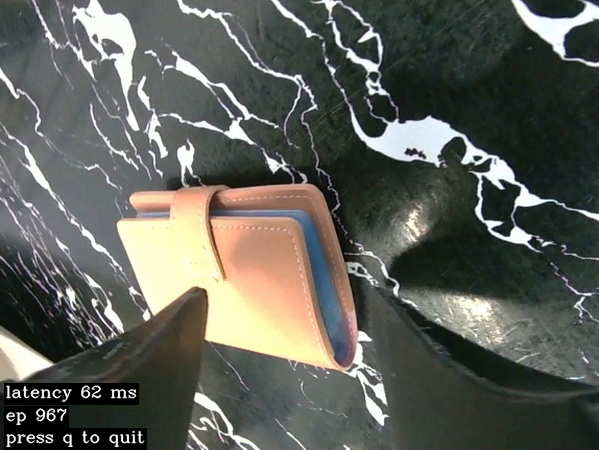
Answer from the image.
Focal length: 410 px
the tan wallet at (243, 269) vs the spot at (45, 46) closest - The tan wallet at (243, 269)
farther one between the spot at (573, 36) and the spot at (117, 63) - The spot at (117, 63)
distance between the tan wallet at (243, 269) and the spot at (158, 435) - 7.0 cm
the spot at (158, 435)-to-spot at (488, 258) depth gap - 3.5 cm
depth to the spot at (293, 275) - 14.5 cm
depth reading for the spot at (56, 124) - 22.4 cm
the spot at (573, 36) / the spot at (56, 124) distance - 23.7 cm
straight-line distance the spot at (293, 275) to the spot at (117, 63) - 12.5 cm
